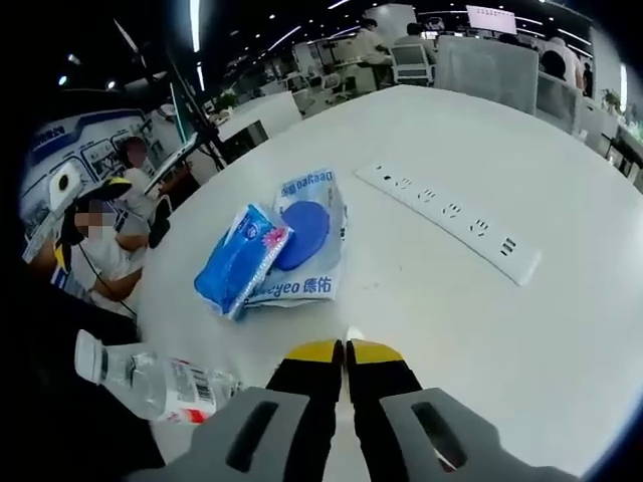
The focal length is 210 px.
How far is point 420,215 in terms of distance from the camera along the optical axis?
253 millimetres

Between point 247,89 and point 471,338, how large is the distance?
5.483 meters

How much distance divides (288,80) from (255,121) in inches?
141.38

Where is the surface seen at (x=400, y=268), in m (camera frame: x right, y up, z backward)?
(0.062, -0.026, -0.217)

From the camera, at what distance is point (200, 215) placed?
444mm

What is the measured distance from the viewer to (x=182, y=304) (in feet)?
0.906

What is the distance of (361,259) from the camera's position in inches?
9.38

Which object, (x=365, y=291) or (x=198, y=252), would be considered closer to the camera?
(x=365, y=291)

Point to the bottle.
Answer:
(156, 387)

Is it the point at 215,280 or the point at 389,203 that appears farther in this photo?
the point at 389,203

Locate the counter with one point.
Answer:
[563,181]

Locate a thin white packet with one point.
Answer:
(354,332)

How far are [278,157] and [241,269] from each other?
0.360 m

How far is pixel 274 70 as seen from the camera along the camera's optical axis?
361.7 centimetres

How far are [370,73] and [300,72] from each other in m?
1.873

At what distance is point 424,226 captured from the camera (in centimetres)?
24.1

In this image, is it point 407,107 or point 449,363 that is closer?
point 449,363

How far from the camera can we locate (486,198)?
0.238m

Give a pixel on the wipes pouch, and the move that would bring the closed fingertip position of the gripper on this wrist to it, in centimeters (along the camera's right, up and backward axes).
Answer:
(306, 236), offset (-5.3, 6.5, -13.3)

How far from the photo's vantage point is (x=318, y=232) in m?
0.259

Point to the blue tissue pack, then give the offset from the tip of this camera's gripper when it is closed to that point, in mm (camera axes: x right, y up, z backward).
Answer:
(241, 257), offset (-136, 39, -119)

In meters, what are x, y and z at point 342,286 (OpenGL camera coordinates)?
(0.001, -0.045, -0.223)
